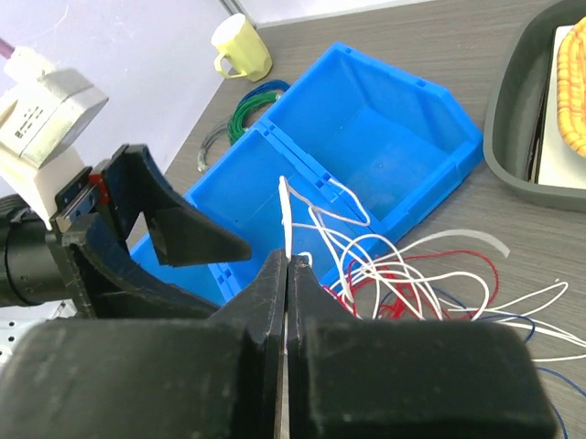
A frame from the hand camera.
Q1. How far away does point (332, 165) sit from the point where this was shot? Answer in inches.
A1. ~21 inches

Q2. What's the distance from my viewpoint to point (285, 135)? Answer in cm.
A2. ~45 centimeters

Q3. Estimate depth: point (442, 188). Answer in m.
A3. ~0.39 meters

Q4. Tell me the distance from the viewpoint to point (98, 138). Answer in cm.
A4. ~74 centimeters

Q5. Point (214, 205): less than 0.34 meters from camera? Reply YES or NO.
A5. NO

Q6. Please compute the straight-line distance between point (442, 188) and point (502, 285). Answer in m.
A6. ~0.11 meters

